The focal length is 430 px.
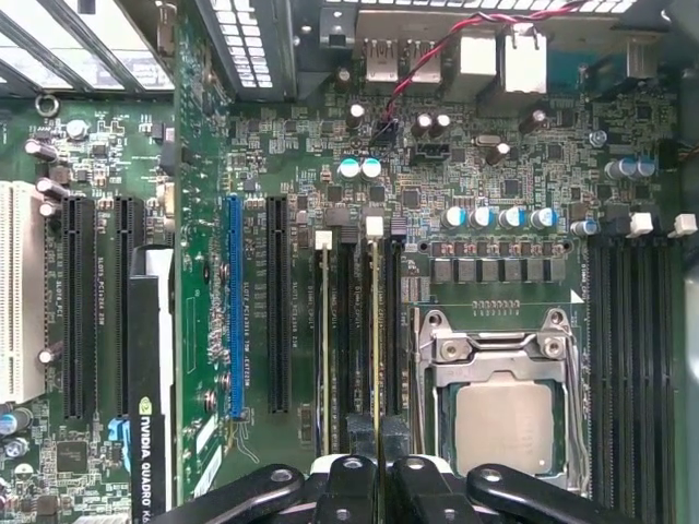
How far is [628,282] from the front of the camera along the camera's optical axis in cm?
19.6

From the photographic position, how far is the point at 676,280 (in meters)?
0.20

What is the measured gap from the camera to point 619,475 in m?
0.19

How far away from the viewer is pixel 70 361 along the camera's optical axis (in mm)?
172

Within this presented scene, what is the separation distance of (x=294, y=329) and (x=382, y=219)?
0.06m

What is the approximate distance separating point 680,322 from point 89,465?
0.27m

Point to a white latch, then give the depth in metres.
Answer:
(376, 226), 0.170 metres

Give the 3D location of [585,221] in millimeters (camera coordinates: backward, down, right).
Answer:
(-189, -21, 105)

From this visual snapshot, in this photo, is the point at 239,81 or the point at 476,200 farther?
the point at 476,200

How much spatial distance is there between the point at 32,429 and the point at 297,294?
123mm

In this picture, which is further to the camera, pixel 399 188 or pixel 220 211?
pixel 399 188

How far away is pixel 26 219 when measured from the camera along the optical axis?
6.58 inches

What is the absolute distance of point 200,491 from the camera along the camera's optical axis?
0.13 metres

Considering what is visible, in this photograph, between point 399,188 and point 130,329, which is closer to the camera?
point 130,329

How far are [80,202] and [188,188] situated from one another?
0.08 m

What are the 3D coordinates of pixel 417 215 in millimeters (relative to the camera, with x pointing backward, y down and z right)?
(-191, -23, 31)

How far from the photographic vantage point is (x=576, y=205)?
194mm

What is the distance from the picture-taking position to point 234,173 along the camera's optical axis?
7.32 inches
